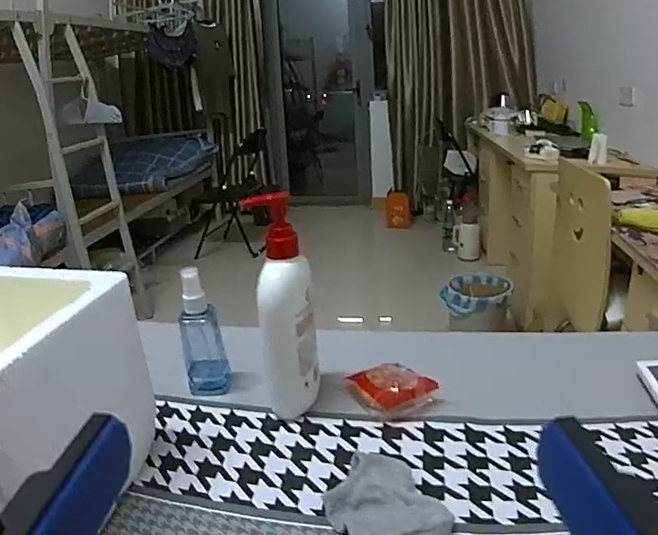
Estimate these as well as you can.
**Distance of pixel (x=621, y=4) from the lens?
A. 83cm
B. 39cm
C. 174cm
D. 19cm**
C

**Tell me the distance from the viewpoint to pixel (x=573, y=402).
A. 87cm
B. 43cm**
B

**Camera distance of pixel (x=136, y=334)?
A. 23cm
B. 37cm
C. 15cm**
B

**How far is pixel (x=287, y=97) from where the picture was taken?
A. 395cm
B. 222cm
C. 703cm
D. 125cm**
A

